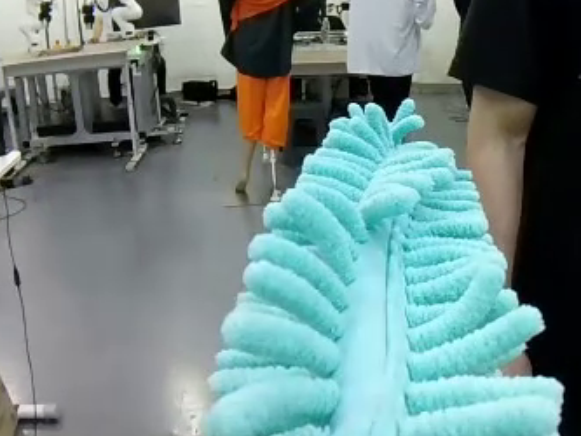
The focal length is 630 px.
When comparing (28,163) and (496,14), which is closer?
(496,14)

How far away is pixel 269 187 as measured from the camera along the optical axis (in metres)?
3.70

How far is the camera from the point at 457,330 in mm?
111

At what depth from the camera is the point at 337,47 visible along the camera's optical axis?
14.480ft

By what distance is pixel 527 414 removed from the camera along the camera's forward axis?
85 mm

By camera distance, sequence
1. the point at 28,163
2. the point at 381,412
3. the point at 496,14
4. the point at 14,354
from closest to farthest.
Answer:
the point at 381,412
the point at 496,14
the point at 14,354
the point at 28,163

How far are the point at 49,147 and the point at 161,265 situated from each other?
2420 mm

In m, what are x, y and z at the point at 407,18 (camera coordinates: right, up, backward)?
(0.573, 0.997, -3.004)

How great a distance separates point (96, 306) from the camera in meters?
2.60

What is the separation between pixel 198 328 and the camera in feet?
7.96

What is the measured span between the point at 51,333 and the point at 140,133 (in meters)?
2.53

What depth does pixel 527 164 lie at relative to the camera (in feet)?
2.06

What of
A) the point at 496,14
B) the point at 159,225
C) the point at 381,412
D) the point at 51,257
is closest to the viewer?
the point at 381,412

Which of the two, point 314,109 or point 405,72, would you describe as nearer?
point 405,72

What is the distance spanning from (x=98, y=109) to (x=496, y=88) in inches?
180.23

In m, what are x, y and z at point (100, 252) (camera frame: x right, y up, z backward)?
(-0.958, -0.168, -3.083)

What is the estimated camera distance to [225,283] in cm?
276.6

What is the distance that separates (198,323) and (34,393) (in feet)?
2.33

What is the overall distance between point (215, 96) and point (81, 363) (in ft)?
14.09

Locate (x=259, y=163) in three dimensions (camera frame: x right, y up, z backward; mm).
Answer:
(-194, 336, -3859)

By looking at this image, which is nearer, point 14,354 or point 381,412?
point 381,412

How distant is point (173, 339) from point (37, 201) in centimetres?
189.2

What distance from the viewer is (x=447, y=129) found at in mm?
4404
